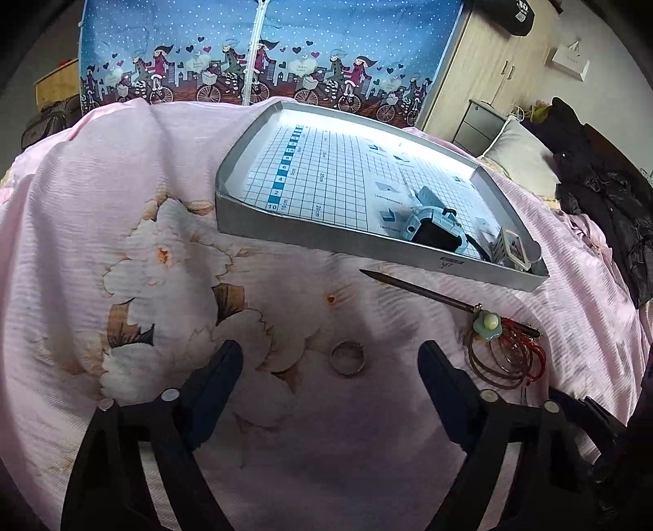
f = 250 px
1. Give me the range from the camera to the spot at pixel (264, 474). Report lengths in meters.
Approximately 0.081 m.
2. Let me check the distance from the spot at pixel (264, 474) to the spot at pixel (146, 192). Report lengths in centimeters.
Around 19.7 cm, point to point.
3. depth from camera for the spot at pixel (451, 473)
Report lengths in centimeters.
The depth is 9.3 cm.
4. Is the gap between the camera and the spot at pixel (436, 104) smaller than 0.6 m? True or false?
false
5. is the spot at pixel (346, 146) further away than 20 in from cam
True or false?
false
